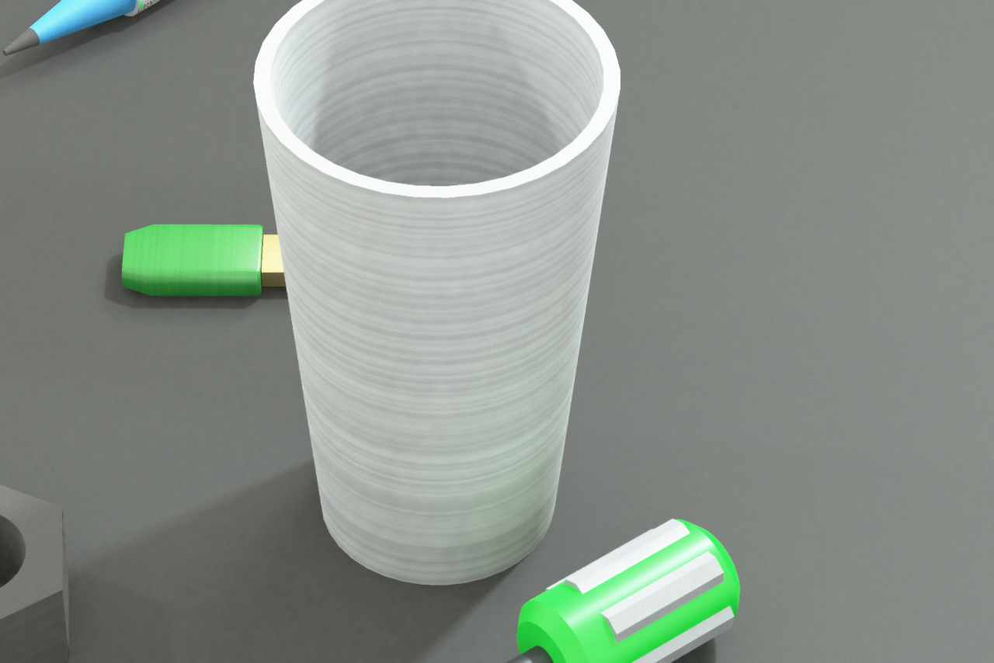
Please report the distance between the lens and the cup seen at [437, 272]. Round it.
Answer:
76 cm
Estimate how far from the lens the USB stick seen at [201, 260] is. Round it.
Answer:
89 cm
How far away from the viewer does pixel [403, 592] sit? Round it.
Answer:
83 cm
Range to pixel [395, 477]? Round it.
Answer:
81 cm
